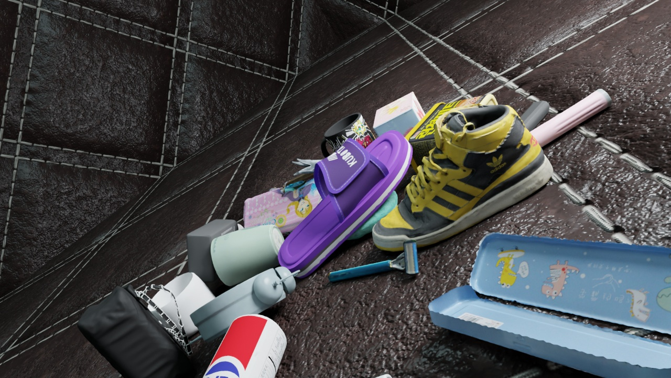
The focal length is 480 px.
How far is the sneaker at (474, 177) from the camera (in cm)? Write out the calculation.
Opposite edges: (372, 240), (543, 151)
Real span across the line of sight ≈ 23.8 cm
Apparent span = sqrt((543 - 372)^2 + (240 - 151)^2) = 193 px
Distance from the camera = focal length * real span / apparent span = 480 * 23.8 / 193 = 59.2 cm
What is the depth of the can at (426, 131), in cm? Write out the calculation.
Opposite edges: (411, 165), (494, 96)
Real span across the line of sight ≈ 16.7 cm
Apparent span = sqrt((494 - 411)^2 + (165 - 96)^2) = 108 px
Distance from the camera = focal length * real span / apparent span = 480 * 16.7 / 108 = 74.2 cm
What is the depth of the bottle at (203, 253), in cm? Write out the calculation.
Opposite edges: (231, 219), (205, 282)
Real span across the line of sight ≈ 12.5 cm
Apparent span = sqrt((231 - 205)^2 + (282 - 219)^2) = 68 px
Distance from the camera = focal length * real span / apparent span = 480 * 12.5 / 68 = 88.2 cm
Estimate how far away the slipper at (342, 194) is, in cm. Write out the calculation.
Opposite edges: (277, 256), (403, 136)
Real span across the line of sight ≈ 25.6 cm
Apparent span = sqrt((403 - 277)^2 + (256 - 136)^2) = 174 px
Distance from the camera = focal length * real span / apparent span = 480 * 25.6 / 174 = 70.6 cm
